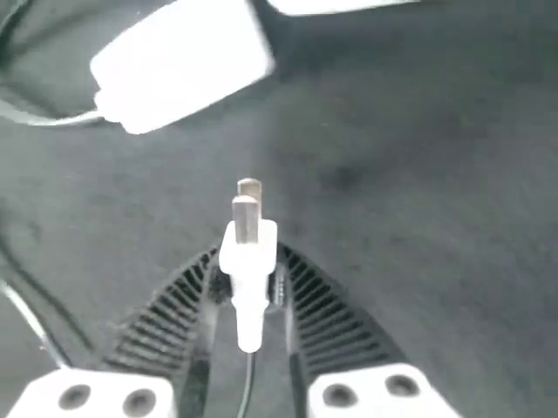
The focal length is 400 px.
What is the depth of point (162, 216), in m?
0.16
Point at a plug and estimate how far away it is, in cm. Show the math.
Location: (248, 248)
Opposite edges: (219, 260), (273, 270)
Span in pixels = sqrt((273 - 219)^2 + (270 - 260)^2) = 55 px
Physical span ≈ 1.6 cm
Distance = focal length * physical span / span in pixels = 400 * 1.6 / 55 = 11.6 cm
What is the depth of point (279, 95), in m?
0.13
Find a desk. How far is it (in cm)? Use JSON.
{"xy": [418, 174], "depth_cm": 12.8}
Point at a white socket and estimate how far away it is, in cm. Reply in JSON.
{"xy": [179, 65], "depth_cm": 13.4}
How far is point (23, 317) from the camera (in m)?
0.20
